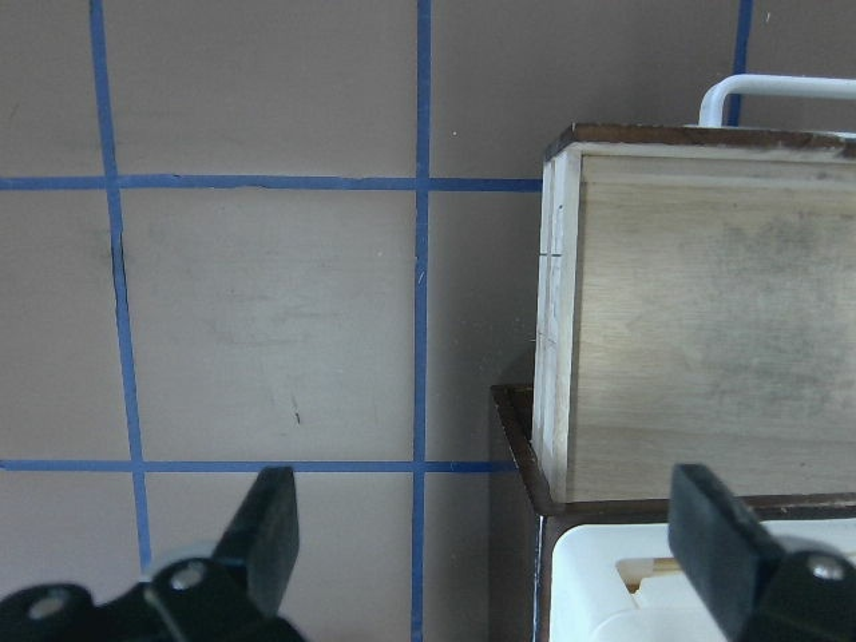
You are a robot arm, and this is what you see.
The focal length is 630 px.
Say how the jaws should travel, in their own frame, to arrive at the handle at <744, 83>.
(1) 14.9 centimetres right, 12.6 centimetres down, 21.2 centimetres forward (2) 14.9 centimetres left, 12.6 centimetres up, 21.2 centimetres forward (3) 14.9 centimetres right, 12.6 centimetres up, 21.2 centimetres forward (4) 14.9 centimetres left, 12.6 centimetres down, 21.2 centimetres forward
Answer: 3
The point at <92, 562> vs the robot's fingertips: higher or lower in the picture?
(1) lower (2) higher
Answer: 1
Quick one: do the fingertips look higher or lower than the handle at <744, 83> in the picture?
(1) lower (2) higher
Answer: 1
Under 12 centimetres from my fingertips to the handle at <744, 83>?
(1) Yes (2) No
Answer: 2
